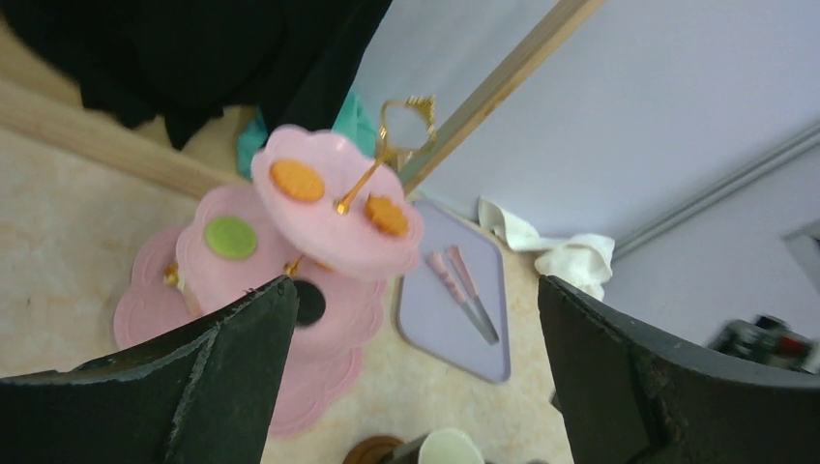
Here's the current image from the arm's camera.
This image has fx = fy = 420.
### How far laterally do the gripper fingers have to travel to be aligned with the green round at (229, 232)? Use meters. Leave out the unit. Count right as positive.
-0.171

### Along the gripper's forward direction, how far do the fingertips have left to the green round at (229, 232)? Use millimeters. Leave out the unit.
162

